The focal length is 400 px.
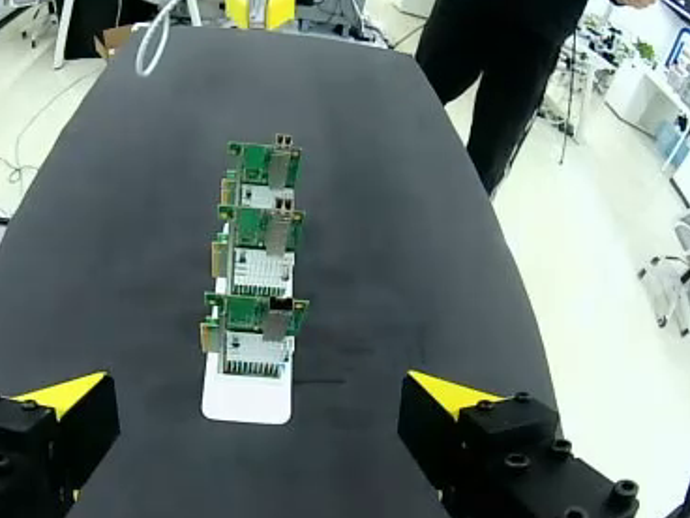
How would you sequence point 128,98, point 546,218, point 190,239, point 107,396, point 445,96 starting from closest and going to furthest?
point 107,396
point 190,239
point 128,98
point 445,96
point 546,218

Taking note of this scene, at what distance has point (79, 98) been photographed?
5.498ft

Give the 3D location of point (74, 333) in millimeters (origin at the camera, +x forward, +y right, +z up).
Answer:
(323, -265, -78)

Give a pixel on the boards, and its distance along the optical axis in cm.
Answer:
(257, 254), 31.9 cm

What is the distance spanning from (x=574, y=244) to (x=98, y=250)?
2.14 m

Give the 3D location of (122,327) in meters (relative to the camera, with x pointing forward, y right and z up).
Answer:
(0.343, -0.215, -0.071)

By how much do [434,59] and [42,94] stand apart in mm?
2089

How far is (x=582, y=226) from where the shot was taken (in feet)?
6.57

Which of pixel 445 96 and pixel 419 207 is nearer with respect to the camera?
pixel 419 207

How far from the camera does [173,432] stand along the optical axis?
0.30 metres

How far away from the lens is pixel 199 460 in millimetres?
292

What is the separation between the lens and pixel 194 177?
1.582 feet

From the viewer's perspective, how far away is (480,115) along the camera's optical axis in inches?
47.06

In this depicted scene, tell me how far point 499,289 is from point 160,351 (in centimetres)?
40.2

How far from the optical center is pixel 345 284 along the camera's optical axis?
1.434 feet

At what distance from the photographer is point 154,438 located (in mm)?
292

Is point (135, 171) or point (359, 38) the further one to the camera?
point (359, 38)

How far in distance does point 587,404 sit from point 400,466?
1451mm
